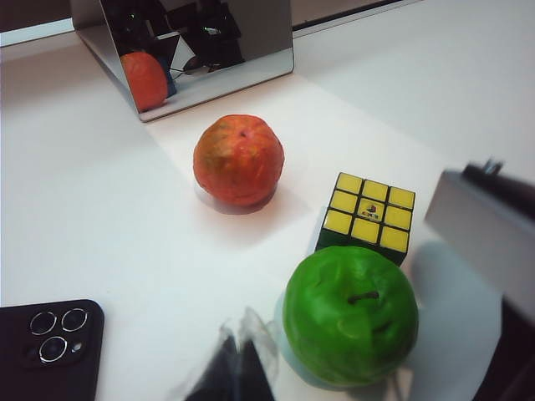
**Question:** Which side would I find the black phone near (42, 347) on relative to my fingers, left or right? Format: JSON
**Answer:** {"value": "left"}

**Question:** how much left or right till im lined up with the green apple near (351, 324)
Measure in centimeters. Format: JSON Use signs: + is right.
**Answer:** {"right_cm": 4.8}

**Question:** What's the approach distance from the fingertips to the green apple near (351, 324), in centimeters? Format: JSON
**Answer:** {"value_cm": 7.8}

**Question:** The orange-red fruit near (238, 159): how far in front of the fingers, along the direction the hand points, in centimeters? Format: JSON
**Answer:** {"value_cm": 19.7}

